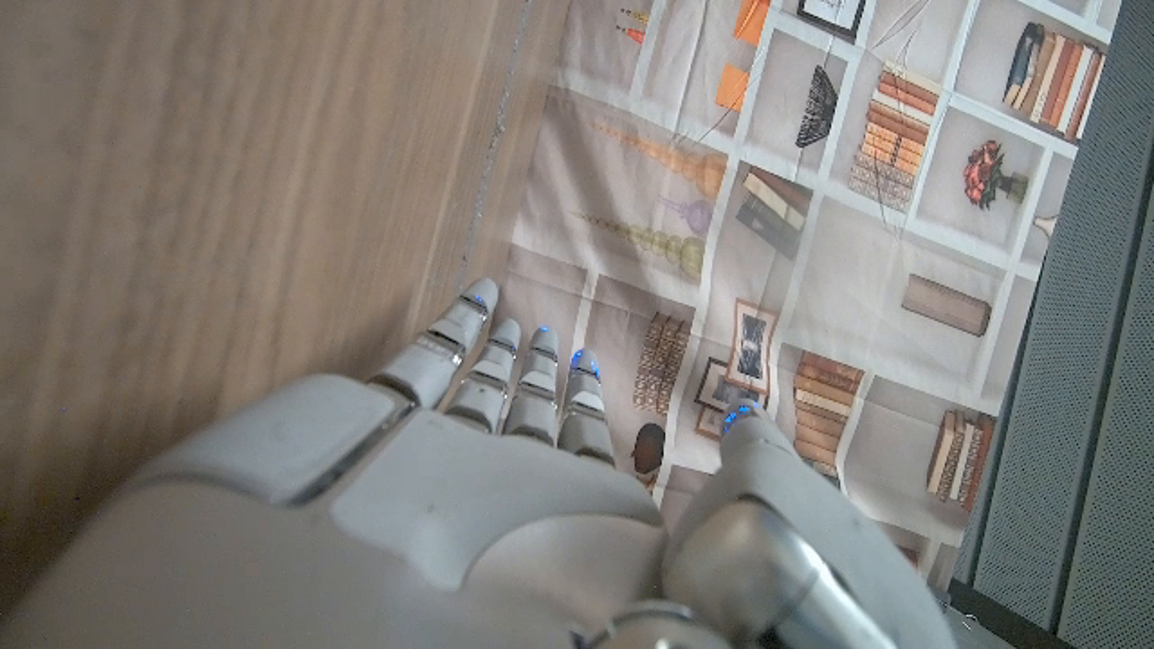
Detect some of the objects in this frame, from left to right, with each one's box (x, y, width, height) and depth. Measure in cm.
wooden panel: [0, 0, 568, 609], 7.5 cm
bookshelf print fabric curtain: [501, 0, 572, 550], 58.6 cm

